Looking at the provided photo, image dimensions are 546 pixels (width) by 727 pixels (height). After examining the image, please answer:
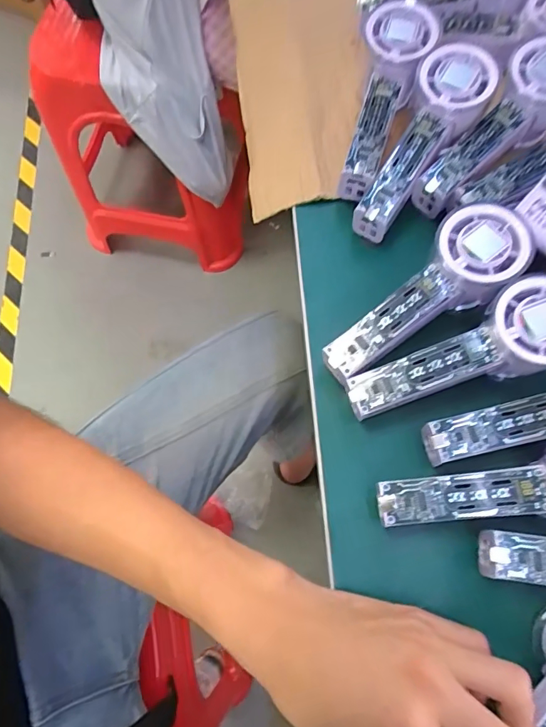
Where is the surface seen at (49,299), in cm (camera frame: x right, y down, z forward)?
(-57.7, -16.4, 121.8)

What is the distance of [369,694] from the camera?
20.9 cm

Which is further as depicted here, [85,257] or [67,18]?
[85,257]

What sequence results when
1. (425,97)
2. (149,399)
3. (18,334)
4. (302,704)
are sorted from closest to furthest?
(302,704)
(425,97)
(149,399)
(18,334)

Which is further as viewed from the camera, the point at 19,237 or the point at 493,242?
the point at 19,237

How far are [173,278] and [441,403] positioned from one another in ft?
3.288

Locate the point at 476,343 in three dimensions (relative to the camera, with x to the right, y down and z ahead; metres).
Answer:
(0.123, -0.012, 0.287)

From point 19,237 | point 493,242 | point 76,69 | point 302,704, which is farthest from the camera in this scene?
point 19,237

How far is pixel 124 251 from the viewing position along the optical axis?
1.237 m

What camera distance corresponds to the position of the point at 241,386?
53.1 centimetres

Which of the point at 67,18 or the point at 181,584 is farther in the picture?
the point at 67,18

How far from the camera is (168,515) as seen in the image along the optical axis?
0.285 m

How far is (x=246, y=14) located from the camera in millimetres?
729

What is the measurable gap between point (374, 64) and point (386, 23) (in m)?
0.032

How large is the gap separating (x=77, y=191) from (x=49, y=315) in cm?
32.3

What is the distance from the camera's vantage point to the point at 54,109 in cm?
88.1

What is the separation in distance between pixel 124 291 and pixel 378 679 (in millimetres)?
1128

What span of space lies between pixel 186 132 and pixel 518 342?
30.32 inches

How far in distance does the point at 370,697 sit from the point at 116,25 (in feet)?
3.157

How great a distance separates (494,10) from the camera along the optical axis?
385 mm

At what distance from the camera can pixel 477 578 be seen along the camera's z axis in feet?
0.944

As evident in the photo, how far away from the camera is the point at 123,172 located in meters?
1.401

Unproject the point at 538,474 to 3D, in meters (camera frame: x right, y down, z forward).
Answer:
(0.148, 0.062, 0.263)
